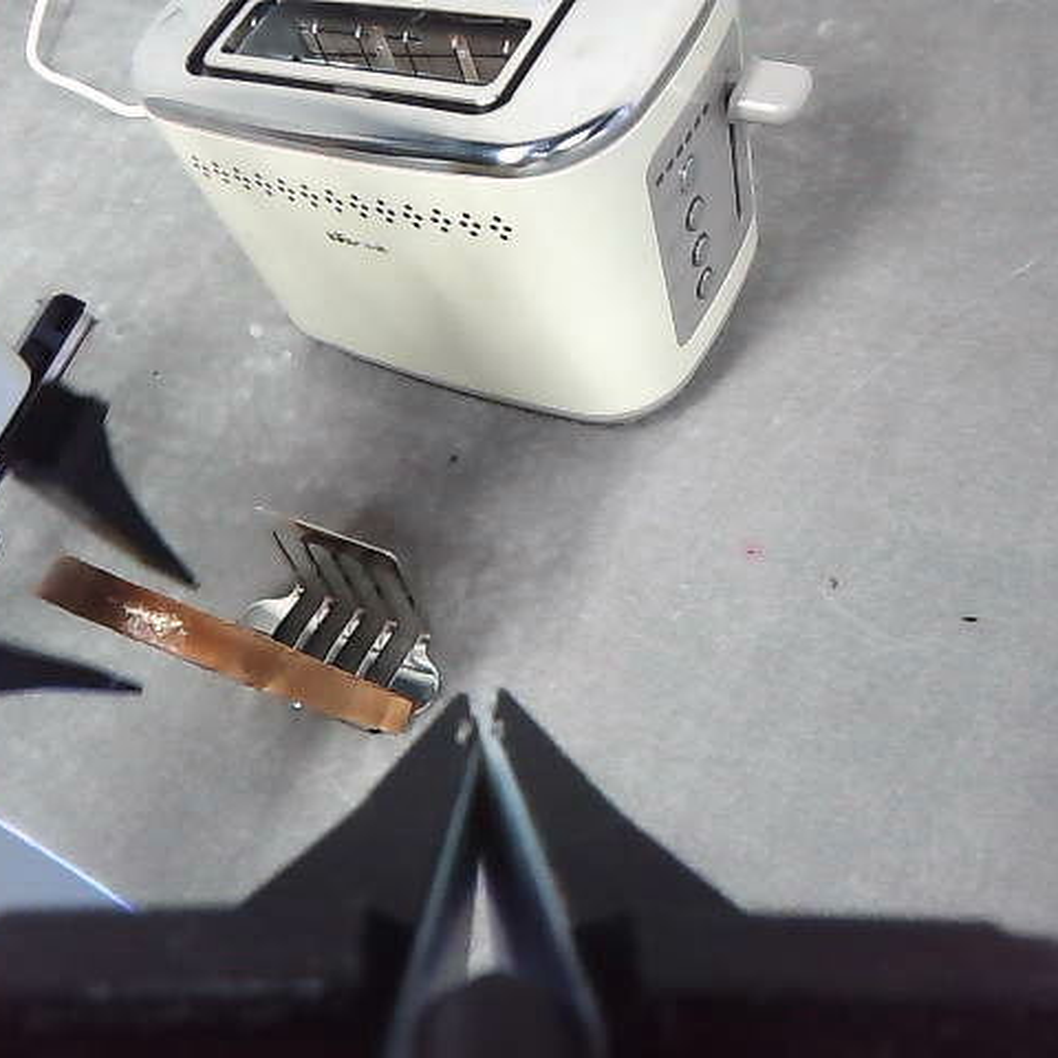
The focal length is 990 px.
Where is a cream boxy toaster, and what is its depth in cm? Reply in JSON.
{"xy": [492, 197], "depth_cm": 35.9}
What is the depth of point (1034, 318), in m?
0.456
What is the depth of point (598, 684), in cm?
43.5
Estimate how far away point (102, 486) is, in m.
0.322
